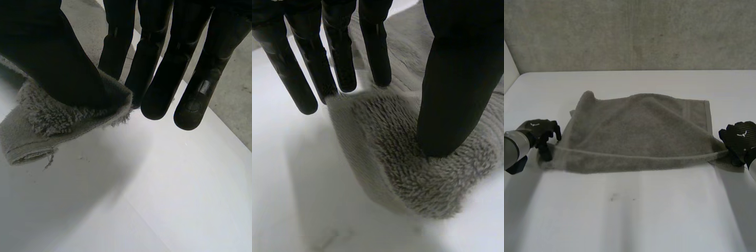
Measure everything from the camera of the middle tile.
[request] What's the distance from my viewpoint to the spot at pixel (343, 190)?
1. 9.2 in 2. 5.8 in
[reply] 2
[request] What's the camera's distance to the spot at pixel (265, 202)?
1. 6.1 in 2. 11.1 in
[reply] 1
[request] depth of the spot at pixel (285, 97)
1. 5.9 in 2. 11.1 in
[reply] 2
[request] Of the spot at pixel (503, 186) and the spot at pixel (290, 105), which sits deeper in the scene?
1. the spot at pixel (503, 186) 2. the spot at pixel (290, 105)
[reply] 2
